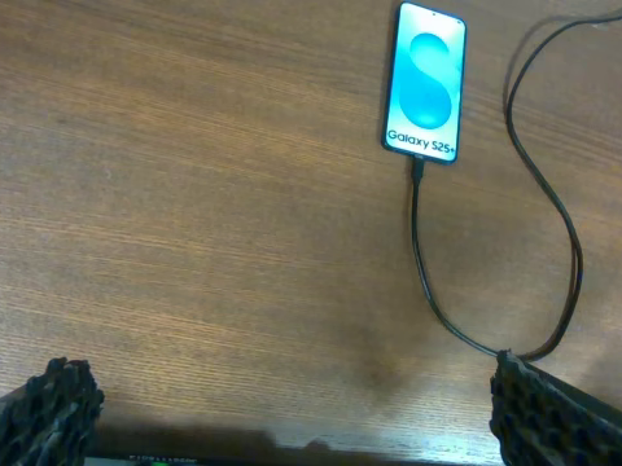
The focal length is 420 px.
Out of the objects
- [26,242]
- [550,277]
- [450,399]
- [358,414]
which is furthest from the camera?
[550,277]

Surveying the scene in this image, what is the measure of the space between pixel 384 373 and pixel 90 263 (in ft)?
0.818

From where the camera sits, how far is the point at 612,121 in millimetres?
481

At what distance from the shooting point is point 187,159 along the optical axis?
0.337 meters

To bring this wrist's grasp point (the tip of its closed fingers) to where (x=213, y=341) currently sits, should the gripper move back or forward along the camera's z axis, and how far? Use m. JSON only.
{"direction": "forward", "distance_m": 0.225}

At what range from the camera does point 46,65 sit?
317mm

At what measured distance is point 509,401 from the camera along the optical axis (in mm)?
91

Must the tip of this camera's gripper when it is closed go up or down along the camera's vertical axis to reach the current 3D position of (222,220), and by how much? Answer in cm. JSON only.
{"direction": "up", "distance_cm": 4.4}

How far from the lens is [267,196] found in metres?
0.352

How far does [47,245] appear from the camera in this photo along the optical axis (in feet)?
0.976

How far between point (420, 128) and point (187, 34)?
0.224 metres

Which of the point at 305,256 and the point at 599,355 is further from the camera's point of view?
the point at 599,355

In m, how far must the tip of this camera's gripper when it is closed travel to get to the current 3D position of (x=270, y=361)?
0.246

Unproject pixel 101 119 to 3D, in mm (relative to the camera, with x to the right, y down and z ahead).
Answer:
(-164, -89, 323)

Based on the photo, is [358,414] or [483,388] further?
[483,388]

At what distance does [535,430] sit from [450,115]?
0.370 metres

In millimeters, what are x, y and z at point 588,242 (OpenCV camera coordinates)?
(288, 10, 442)

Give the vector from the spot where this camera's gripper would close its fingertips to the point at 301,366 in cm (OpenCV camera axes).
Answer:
(-0.4, 7.3, 24.1)

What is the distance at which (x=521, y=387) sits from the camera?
8.6cm

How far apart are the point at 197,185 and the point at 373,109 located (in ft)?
0.585

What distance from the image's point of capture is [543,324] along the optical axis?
0.409 m

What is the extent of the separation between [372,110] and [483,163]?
4.93 inches

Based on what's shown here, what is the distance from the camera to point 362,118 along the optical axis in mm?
389

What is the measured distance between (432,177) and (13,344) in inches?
14.35

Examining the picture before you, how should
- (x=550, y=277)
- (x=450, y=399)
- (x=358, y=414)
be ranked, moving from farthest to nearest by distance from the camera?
(x=550, y=277), (x=450, y=399), (x=358, y=414)

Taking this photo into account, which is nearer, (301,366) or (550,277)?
(301,366)

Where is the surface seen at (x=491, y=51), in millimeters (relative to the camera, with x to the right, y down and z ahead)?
(190, -192, 447)
